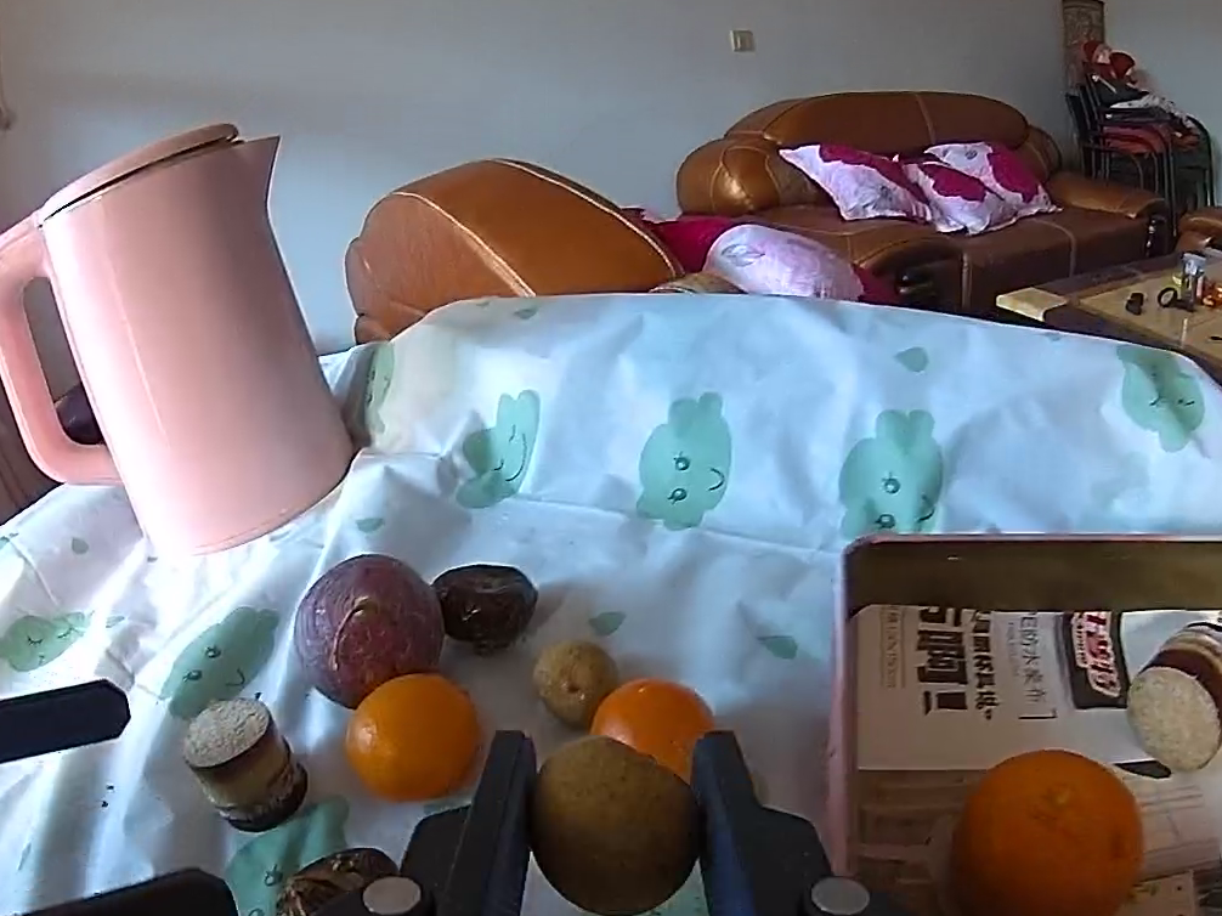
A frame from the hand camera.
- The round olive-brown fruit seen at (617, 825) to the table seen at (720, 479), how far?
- 9.1 inches
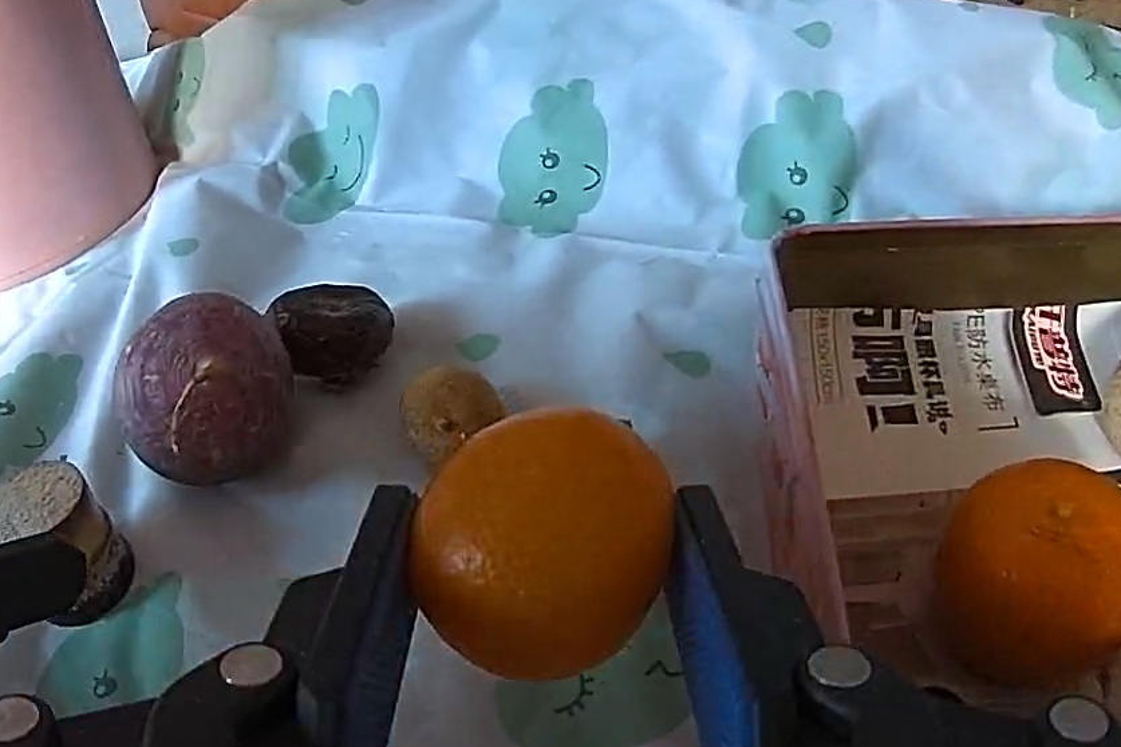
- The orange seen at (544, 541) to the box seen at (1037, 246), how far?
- 6.7 inches
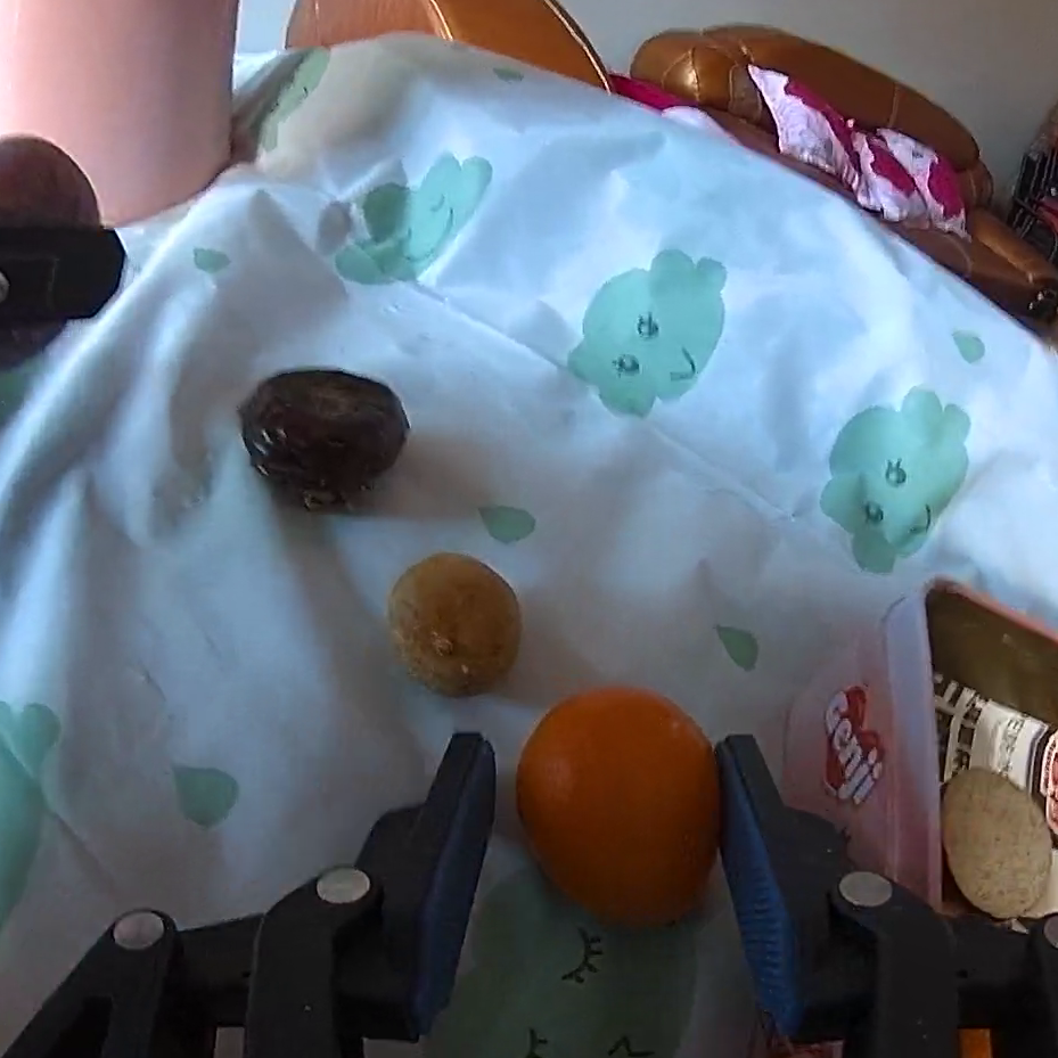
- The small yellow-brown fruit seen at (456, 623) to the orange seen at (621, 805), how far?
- 1.8 inches
